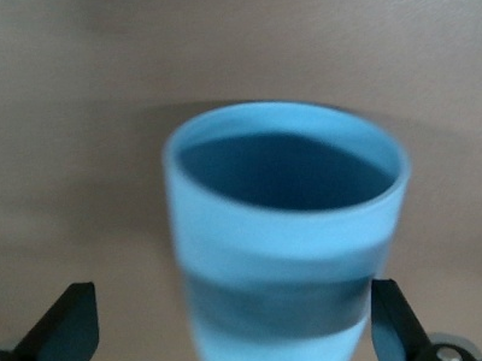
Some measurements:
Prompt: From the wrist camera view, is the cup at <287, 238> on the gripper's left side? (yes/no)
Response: no

